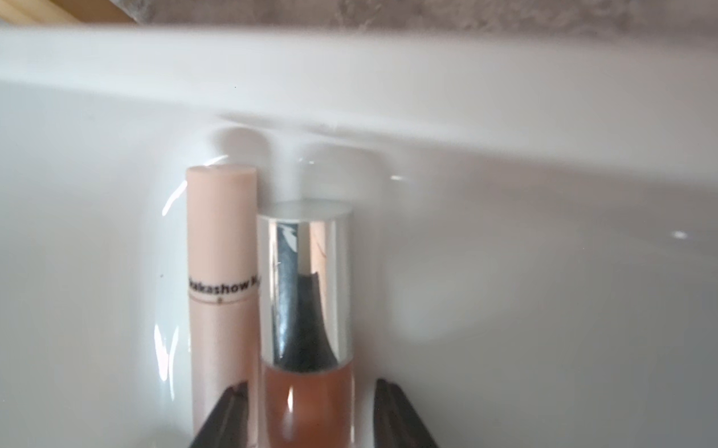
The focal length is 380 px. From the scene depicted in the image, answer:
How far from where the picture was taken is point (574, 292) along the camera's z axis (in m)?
0.083

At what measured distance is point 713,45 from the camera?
70 millimetres

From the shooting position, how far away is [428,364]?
0.098 m

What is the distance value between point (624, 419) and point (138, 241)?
0.124 meters

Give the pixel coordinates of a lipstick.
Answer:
[307, 328]

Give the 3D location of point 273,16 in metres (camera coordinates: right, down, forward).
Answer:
(-0.023, -0.052, 0.097)

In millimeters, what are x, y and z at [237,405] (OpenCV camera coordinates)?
(-27, 36, 82)

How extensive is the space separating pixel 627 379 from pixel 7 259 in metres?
0.135

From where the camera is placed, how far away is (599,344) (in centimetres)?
8.4

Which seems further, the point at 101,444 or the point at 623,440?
the point at 101,444

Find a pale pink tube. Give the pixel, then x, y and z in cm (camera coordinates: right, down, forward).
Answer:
[219, 279], at (-3.5, 1.3, 9.2)

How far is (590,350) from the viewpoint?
85mm

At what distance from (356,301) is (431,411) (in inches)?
1.20

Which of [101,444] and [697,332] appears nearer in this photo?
[697,332]

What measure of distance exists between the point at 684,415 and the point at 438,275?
4.8cm

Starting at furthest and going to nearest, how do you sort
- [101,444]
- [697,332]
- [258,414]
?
[101,444], [258,414], [697,332]

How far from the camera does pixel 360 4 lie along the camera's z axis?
0.088 m

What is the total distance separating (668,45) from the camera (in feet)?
0.234

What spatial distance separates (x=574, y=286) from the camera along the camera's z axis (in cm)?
8.3
